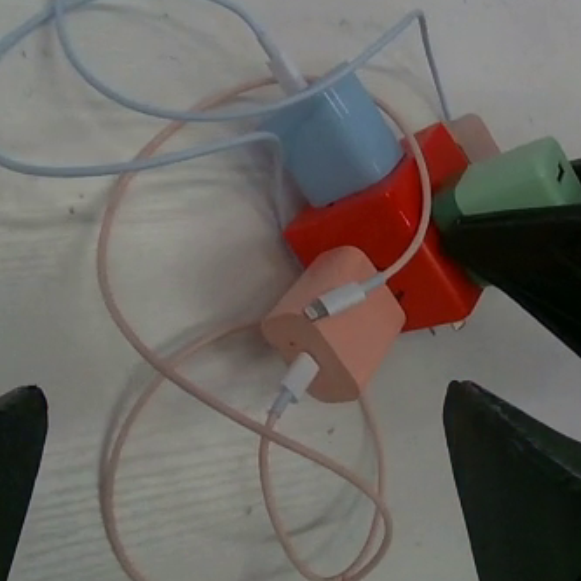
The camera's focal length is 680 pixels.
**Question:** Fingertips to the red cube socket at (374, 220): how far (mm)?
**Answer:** About 113 mm

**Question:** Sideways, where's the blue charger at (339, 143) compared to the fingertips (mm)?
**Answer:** 29 mm right

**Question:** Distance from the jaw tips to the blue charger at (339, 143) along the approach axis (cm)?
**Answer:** About 12.1 cm

